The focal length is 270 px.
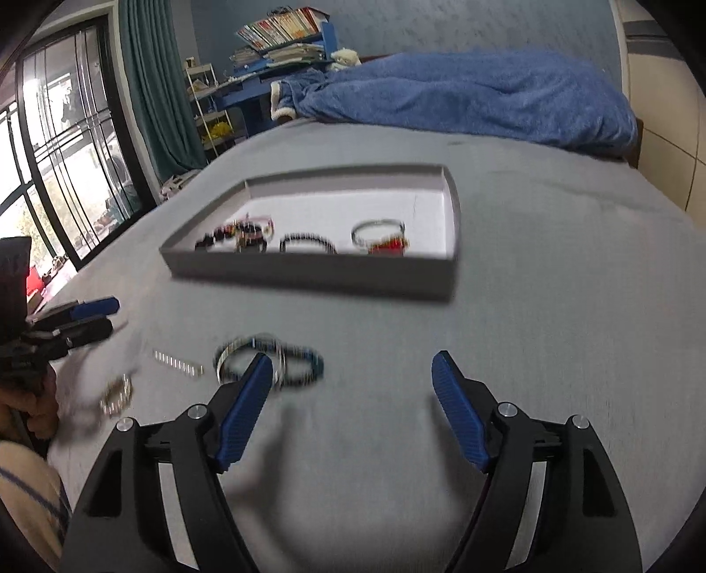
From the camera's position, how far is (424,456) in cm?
10.9

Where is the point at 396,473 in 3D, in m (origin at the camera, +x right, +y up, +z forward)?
(0.022, -0.087, 0.105)

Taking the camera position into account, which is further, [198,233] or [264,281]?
[198,233]

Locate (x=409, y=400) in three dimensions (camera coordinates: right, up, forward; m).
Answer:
(0.032, -0.060, 0.134)

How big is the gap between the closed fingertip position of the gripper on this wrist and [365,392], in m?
0.03

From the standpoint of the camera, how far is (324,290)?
0.21 m

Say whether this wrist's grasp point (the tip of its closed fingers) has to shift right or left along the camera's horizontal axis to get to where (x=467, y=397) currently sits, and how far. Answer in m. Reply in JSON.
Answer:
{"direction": "right", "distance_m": 0.039}

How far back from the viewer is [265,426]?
0.13 m

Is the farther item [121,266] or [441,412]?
[121,266]

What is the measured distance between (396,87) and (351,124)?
22.7cm

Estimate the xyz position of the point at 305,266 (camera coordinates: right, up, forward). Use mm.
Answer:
(-33, 17, 198)

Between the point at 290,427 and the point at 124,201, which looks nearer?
the point at 290,427

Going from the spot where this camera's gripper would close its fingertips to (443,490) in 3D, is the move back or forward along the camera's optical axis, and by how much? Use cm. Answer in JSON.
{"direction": "back", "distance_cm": 3.5}

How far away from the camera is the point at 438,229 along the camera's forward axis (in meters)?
0.25

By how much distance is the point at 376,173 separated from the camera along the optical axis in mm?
320

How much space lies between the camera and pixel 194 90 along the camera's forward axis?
1.43 m

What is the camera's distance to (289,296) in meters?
0.21

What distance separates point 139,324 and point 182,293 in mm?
59

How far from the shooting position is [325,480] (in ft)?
0.35

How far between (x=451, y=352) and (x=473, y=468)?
7.2 centimetres

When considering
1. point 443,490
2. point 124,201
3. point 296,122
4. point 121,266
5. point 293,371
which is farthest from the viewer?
point 124,201

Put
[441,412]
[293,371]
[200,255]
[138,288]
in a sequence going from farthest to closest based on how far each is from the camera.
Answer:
[138,288], [200,255], [293,371], [441,412]

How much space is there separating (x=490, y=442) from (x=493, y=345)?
102 millimetres

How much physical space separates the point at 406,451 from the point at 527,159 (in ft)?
1.96

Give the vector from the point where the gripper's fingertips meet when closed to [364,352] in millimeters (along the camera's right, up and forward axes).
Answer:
(8, -2, 33)

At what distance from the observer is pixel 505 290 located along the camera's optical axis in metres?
0.18

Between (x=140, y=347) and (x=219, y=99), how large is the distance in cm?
186.2
